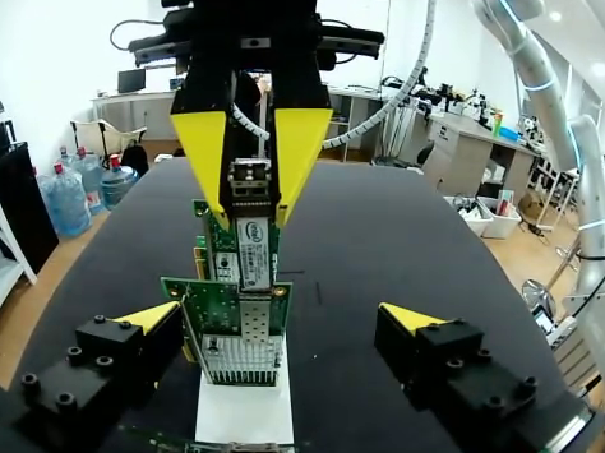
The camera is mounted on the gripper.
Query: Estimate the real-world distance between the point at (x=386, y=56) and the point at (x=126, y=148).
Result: 270 centimetres
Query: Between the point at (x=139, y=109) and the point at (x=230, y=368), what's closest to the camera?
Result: The point at (x=230, y=368)
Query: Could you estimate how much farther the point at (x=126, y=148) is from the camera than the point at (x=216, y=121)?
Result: 155 centimetres
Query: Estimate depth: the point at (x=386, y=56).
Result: 240 centimetres
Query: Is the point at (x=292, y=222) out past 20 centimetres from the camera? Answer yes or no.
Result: Yes
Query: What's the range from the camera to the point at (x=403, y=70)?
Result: 247 centimetres
